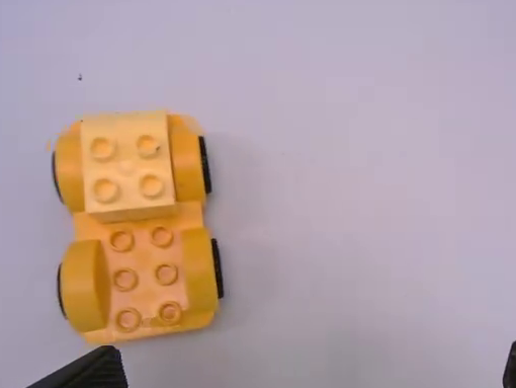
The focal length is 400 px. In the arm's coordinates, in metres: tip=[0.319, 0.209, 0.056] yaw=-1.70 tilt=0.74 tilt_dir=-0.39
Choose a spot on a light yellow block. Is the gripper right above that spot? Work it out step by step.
Light yellow block: pixel (127, 165)
Spot straight below the gripper: (266, 347)
Error right in the image ≈ -0.059 m
Error up in the image ≈ 0.068 m
Image right, in the arm's axes = (cos(yaw), sin(yaw)) = (cos(-1.70), sin(-1.70)) = (-0.129, -0.992)
Image up, in the arm's axes = (-sin(yaw), cos(yaw)) = (0.992, -0.129)
Move = error right × image right + error up × image up = -0.059 × (-0.129, -0.992) + 0.068 × (0.992, -0.129) = (0.075, 0.050) m
Goal = tip + move = (0.319, 0.209) + (0.075, 0.050) = (0.394, 0.259) m
Distance to move = √(0.075² + 0.050²) = 0.090 m
Lined up (within 0.02 m)? 0.090 ≥ 0.02, so no
